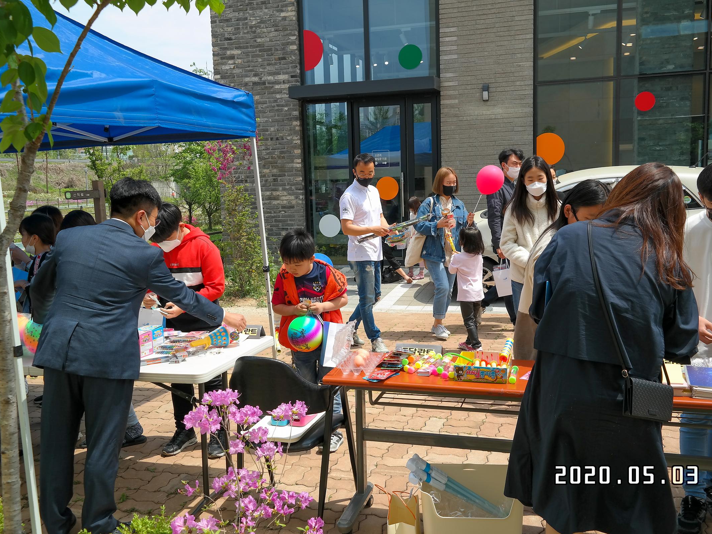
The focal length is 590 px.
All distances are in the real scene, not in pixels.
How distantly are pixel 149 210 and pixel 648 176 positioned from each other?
2372mm

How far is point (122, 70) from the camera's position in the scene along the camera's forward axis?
387 centimetres

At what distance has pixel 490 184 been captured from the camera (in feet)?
23.0

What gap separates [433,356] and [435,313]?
3.44 metres

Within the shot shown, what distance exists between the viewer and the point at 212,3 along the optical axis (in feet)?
7.55

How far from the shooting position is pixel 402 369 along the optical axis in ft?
10.3

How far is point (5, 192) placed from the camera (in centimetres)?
1965

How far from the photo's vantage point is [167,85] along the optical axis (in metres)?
4.03

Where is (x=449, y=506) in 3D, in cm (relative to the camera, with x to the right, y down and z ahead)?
(45, 113, 282)

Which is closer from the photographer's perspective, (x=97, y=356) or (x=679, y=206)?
(x=679, y=206)

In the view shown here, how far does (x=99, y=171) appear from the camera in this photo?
47.7 ft

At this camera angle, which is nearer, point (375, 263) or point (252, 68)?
point (375, 263)

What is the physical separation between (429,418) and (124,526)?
9.49 feet

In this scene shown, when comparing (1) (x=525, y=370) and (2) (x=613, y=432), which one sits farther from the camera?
(1) (x=525, y=370)

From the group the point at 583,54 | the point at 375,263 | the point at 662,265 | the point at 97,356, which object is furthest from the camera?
the point at 583,54

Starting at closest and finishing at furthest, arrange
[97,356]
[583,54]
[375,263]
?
[97,356]
[375,263]
[583,54]

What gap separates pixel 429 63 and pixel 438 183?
4916 mm

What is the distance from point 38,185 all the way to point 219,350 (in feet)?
77.2

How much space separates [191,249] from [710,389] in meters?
3.21

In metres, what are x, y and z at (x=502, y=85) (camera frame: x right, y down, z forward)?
(2.44, -3.02, 9.88)

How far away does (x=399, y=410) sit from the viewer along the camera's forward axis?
4879 millimetres

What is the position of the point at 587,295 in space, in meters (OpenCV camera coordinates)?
(0.79, 0.10, 2.03)

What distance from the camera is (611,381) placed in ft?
6.65
